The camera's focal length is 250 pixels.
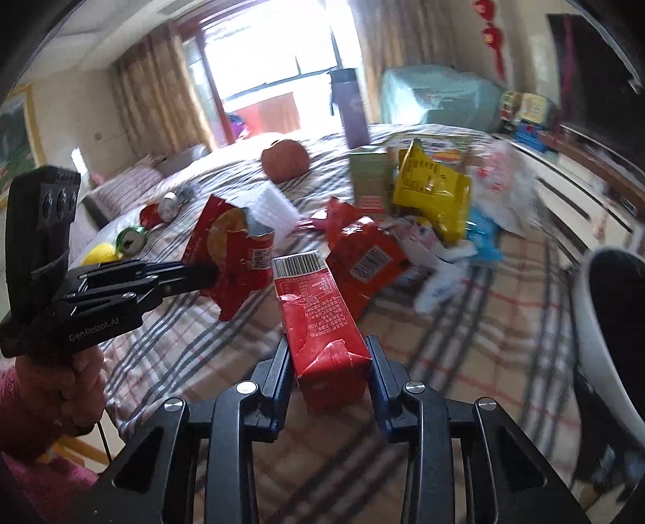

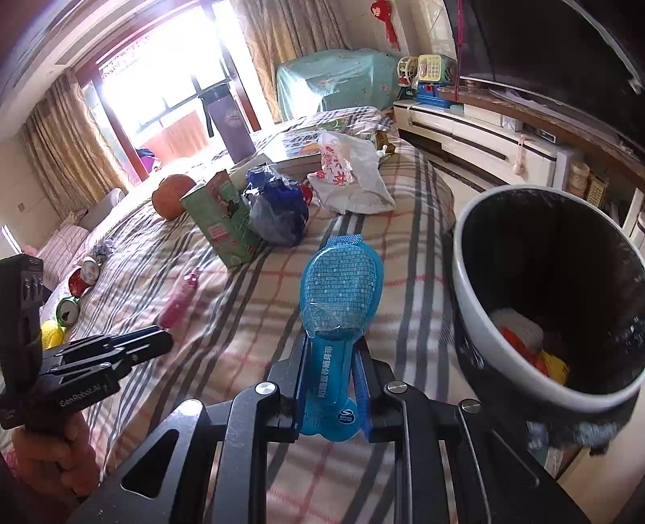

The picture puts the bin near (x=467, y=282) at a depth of 12.3 centimetres.
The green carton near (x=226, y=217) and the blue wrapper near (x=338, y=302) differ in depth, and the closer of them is the blue wrapper.
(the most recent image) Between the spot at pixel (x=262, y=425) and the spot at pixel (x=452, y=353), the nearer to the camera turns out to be the spot at pixel (x=262, y=425).
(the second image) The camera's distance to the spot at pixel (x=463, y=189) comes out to 102.6 centimetres.
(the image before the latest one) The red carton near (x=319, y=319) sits 11.4 centimetres from the camera.
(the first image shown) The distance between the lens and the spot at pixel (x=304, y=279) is 13.7 centimetres.
